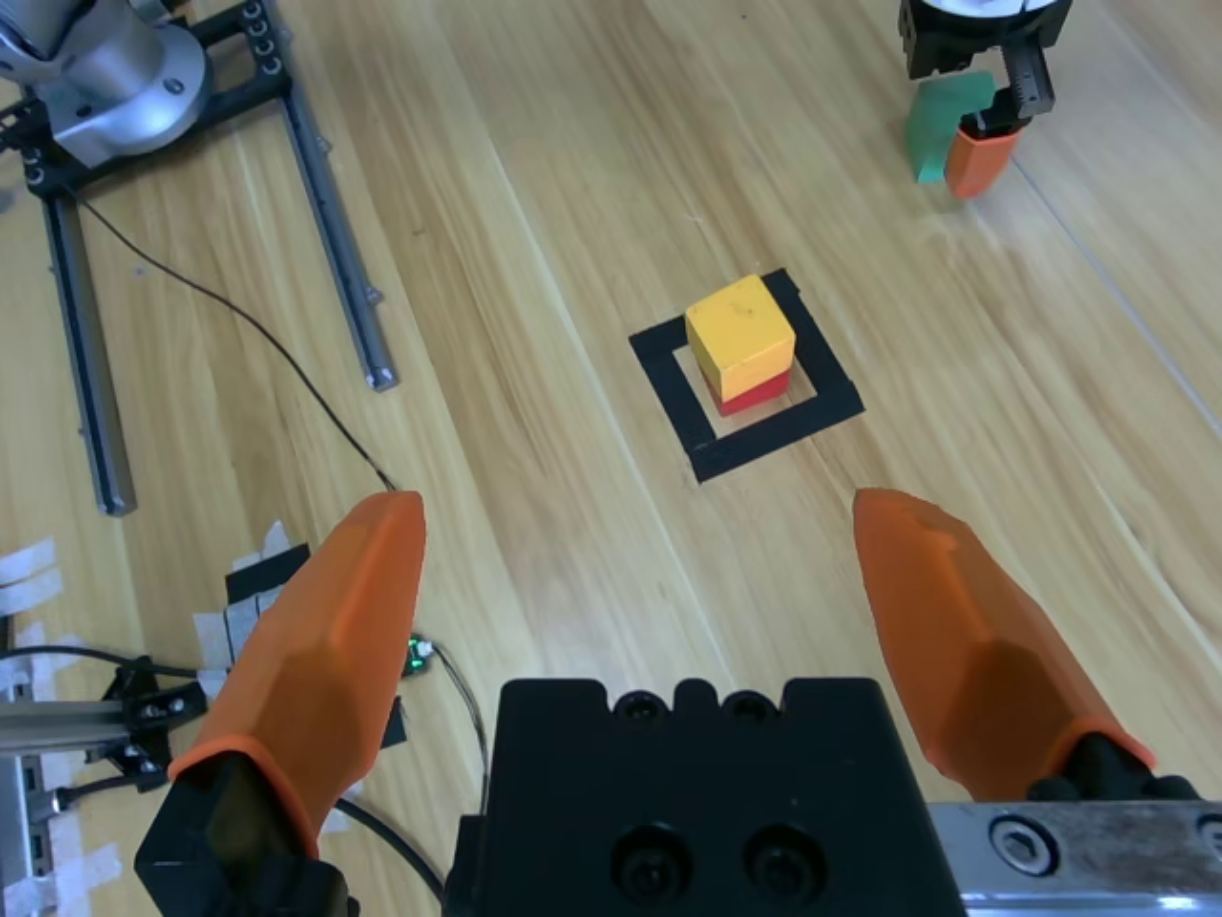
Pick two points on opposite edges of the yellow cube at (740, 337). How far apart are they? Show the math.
True size ~ 5.0 cm
Edges: (717, 292), (763, 380)
Apparent size = sqrt((763 - 717)**2 + (380 - 292)**2) = 99 px
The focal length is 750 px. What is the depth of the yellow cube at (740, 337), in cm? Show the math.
Depth = focal length * true size / apparent size = 750 * 5.0 / 99 = 37.9 cm
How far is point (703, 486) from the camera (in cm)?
42.2
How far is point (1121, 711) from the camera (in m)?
0.358
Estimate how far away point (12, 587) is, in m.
0.474
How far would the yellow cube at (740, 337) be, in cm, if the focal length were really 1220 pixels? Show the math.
Depth = focal length * true size / apparent size = 1220 * 5.0 / 99 = 61.6 cm
